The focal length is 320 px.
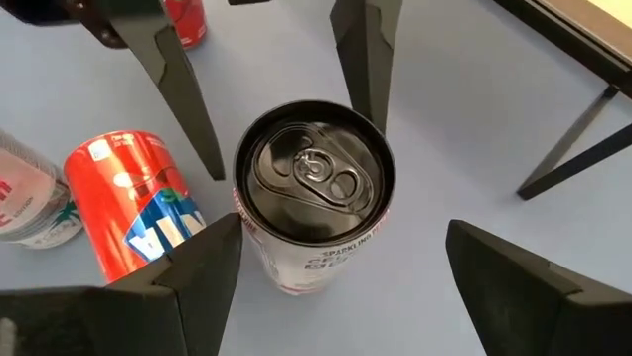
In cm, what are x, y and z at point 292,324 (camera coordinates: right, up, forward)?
(-1.6, -10.2, 22.4)

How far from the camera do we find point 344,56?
0.128 metres

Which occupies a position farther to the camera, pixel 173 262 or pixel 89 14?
pixel 89 14

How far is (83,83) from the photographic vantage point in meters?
0.299

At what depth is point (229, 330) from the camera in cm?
22.0

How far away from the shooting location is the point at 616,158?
1.000ft

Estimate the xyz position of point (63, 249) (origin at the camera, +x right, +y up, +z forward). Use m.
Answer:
(-0.186, -0.052, 0.237)

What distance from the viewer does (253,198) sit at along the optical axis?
10.2 centimetres

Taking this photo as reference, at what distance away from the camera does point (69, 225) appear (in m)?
0.230

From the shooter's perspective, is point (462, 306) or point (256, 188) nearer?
point (256, 188)

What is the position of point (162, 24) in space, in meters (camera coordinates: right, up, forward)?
(-0.045, 0.045, 0.095)

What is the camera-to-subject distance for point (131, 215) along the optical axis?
186 mm

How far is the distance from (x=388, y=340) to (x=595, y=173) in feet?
0.826

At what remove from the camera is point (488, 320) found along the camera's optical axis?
0.084 metres

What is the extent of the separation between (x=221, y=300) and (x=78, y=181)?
167 millimetres

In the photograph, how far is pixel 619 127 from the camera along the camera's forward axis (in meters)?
0.320

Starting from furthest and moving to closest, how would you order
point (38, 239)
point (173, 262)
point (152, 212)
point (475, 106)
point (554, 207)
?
point (475, 106), point (554, 207), point (38, 239), point (152, 212), point (173, 262)

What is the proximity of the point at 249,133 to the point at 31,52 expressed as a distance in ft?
1.102

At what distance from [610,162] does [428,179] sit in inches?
7.27

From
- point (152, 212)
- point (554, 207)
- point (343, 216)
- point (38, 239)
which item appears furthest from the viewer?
point (554, 207)

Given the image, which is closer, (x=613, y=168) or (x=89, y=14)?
(x=89, y=14)

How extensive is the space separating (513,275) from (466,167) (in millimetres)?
234

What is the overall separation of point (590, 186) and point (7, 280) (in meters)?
0.474
